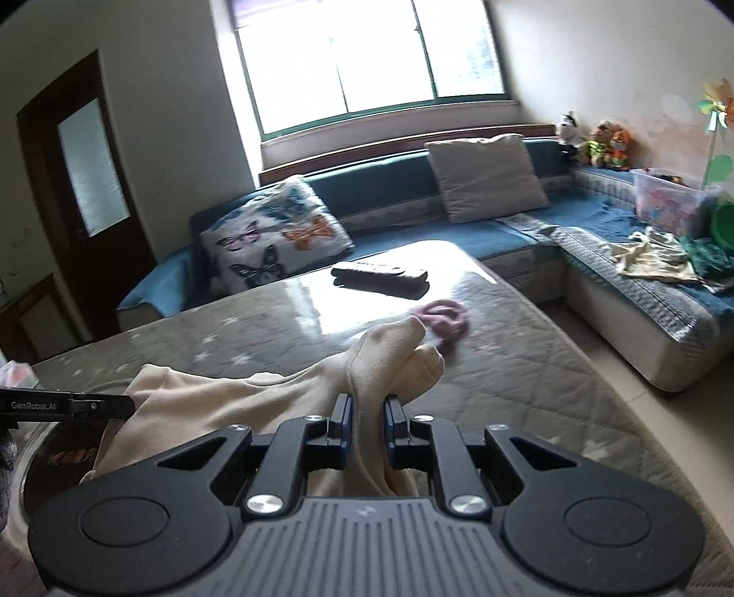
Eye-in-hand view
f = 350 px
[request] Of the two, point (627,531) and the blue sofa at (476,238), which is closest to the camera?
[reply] point (627,531)
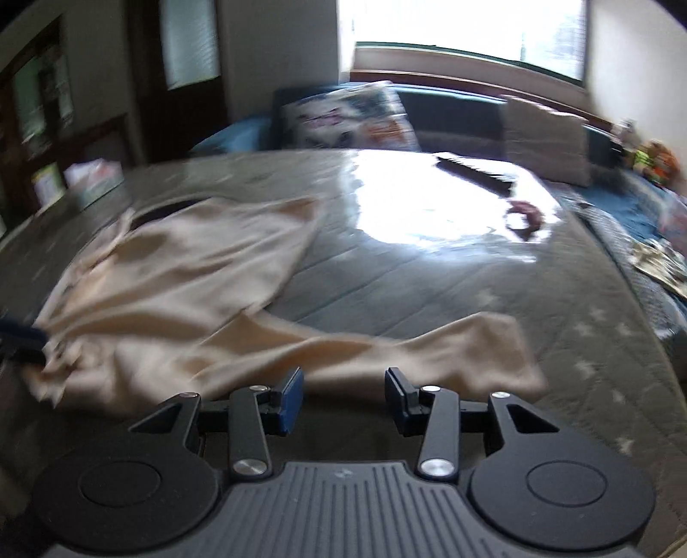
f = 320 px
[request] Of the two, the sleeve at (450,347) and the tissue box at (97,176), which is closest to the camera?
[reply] the sleeve
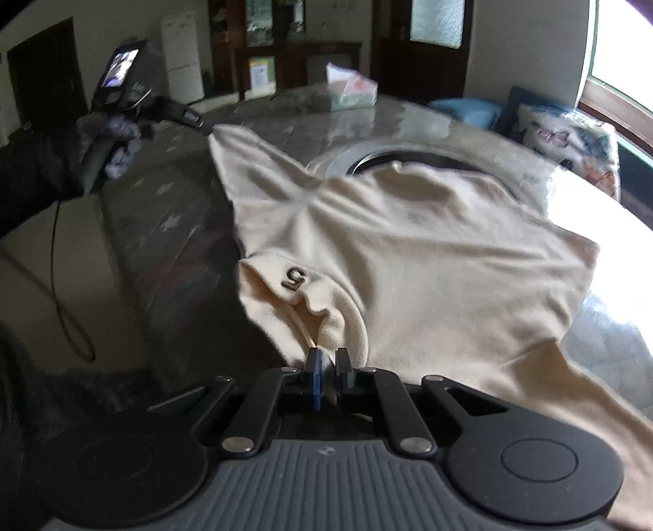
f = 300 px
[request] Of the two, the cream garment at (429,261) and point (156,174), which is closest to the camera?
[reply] the cream garment at (429,261)
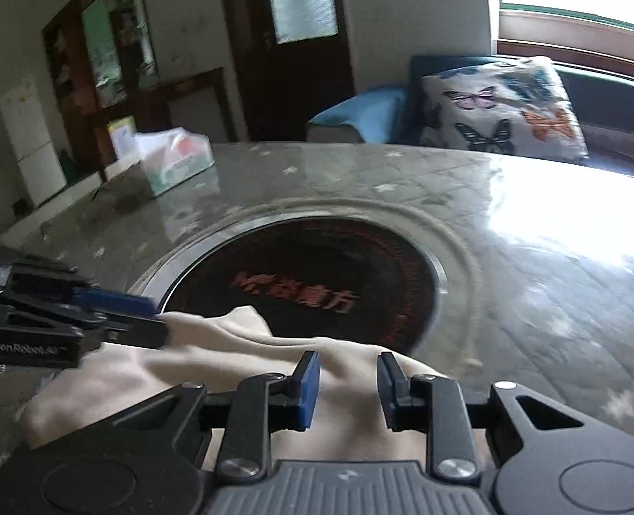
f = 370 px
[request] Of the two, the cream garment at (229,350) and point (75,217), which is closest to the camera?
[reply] the cream garment at (229,350)
